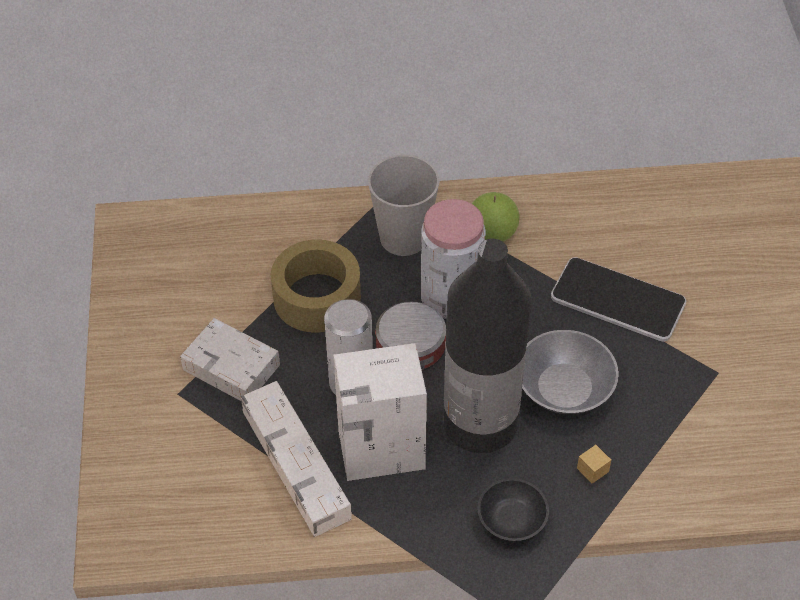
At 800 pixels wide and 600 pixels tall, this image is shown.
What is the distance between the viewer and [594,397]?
170.2 cm

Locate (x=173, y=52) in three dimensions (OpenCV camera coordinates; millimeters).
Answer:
(-474, -518, 3019)

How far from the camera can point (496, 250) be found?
144.8cm

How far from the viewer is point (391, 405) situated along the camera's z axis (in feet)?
5.047

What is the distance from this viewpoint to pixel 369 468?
163.0 centimetres

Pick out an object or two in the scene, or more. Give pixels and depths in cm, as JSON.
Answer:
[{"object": "bowl", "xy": [513, 509], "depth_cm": 161.5}, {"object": "box", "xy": [230, 359], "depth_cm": 171.3}]

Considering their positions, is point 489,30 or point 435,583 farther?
point 489,30

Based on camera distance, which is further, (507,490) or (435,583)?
(435,583)

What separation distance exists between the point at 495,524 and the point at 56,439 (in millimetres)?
1070

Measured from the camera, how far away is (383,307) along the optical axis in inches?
70.80

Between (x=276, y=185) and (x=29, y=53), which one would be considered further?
(x=29, y=53)

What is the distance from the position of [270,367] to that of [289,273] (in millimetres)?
138

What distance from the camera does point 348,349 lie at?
1628 mm

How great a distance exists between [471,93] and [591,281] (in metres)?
1.198

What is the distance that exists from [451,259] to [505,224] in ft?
0.516

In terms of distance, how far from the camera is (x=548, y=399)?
1707mm

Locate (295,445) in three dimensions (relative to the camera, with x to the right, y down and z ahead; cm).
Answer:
(-11.8, 16.5, 163.2)

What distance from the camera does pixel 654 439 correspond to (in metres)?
1.676
